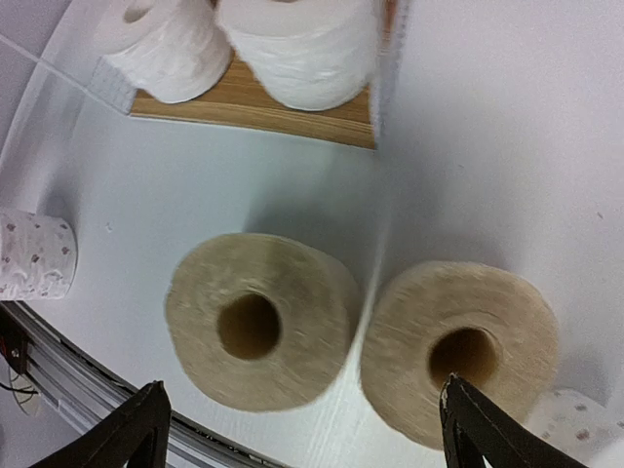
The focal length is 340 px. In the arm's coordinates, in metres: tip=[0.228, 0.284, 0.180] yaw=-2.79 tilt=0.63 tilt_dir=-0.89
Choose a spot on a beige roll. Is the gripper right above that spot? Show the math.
Beige roll: pixel (473, 321)
Going straight down, the gripper lands at: (338, 351)
Error right in the image ~ 0.072 m
Error up in the image ~ 0.013 m
Image right, in the arm's axes = (cos(yaw), sin(yaw)) = (cos(-2.79), sin(-2.79)) = (-0.939, -0.344)
Image up, in the arm's axes = (-sin(yaw), cos(yaw)) = (0.344, -0.939)
Move = error right * image right + error up * image up = 0.072 * (-0.939, -0.344) + 0.013 * (0.344, -0.939) = (-0.063, -0.037) m
Target = tip + move = (0.228, 0.284) + (-0.063, -0.037) = (0.165, 0.247) m
Distance to move = sqrt((-0.063)**2 + (-0.037)**2) = 0.073 m
Lined up (within 0.02 m)? 0.073 >= 0.02, so no
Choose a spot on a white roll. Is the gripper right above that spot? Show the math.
White roll: pixel (168, 46)
Going straight down, the gripper lands at: (338, 351)
Error right in the image ~ -0.137 m
Error up in the image ~ 0.233 m
Image right, in the arm's axes = (cos(yaw), sin(yaw)) = (cos(-2.79), sin(-2.79)) = (-0.939, -0.344)
Image up, in the arm's axes = (-sin(yaw), cos(yaw)) = (0.344, -0.939)
Move = error right * image right + error up * image up = -0.137 * (-0.939, -0.344) + 0.233 * (0.344, -0.939) = (0.209, -0.172) m
Target = tip + move = (0.228, 0.284) + (0.209, -0.172) = (0.437, 0.112) m
Distance to move = sqrt(0.209**2 + (-0.172)**2) = 0.271 m
Lined up (within 0.02 m)? 0.271 >= 0.02, so no
